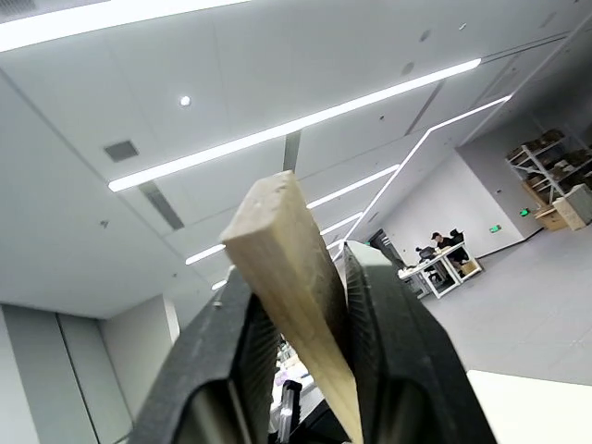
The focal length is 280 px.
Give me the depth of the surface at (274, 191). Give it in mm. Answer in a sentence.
The range from the camera to the surface at (274, 191) is 79 millimeters.

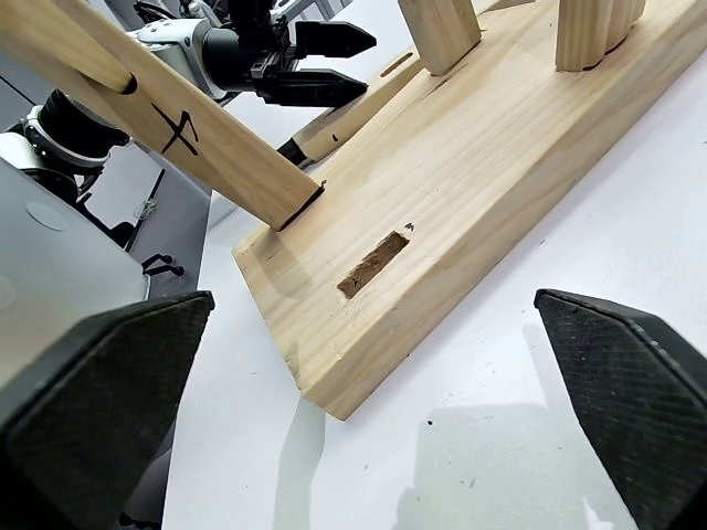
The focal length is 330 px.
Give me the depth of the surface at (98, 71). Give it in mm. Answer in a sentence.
The range from the camera to the surface at (98, 71) is 136 millimeters.

